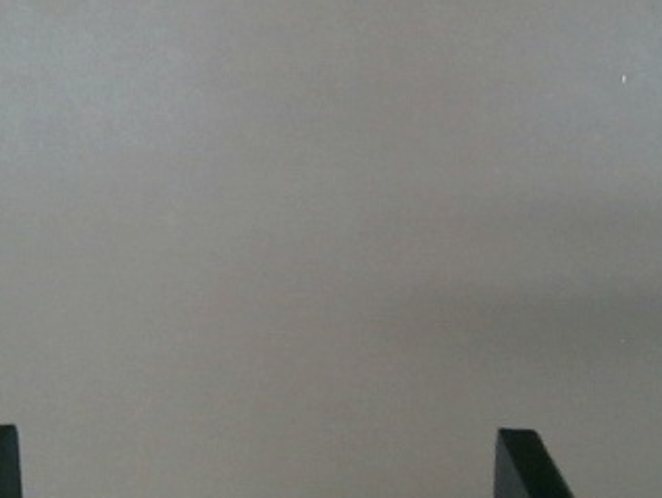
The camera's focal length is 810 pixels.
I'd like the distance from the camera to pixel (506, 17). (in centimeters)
about 61.7 centimeters
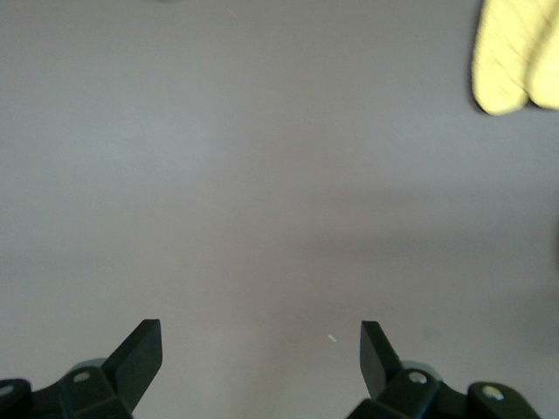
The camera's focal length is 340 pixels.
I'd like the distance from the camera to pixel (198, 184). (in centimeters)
about 59.3 centimeters
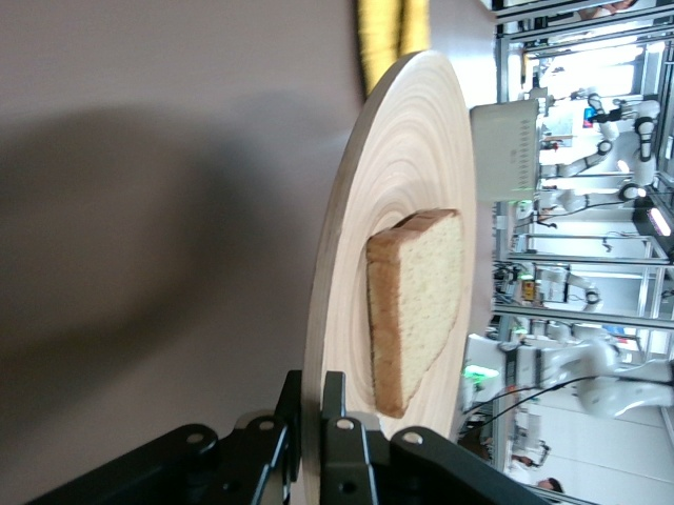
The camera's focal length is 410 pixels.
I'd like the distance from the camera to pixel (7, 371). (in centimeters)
about 17.0 centimeters
